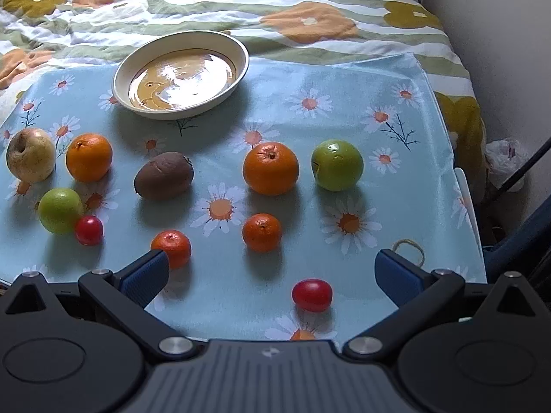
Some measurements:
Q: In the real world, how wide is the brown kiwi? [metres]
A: 0.046
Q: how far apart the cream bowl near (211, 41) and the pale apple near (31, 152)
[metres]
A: 0.318
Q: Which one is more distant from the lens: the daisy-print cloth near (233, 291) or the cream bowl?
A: cream bowl
